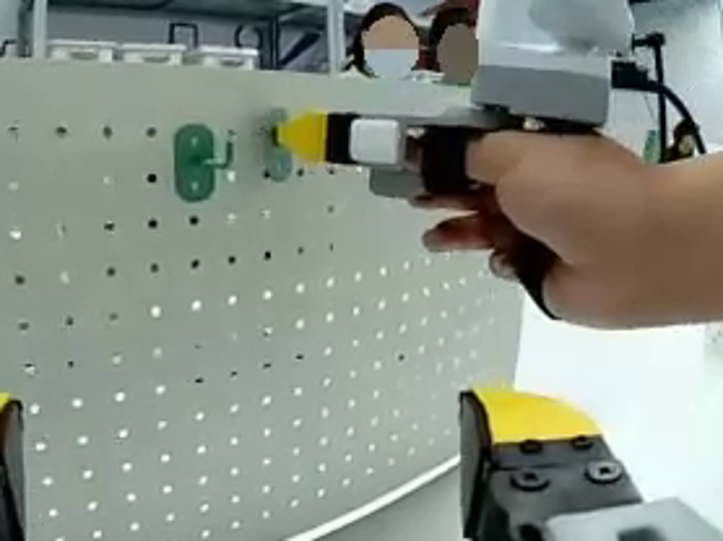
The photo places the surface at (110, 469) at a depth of 0.302 m.
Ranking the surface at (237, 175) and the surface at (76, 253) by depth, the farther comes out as the surface at (237, 175).
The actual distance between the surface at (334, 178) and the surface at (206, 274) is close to 0.111 m.
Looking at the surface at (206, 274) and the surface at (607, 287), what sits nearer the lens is the surface at (607, 287).
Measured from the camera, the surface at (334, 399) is 0.413 m away.
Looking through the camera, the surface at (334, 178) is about 0.370 m away.
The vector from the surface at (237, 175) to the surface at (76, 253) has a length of 0.107 m.
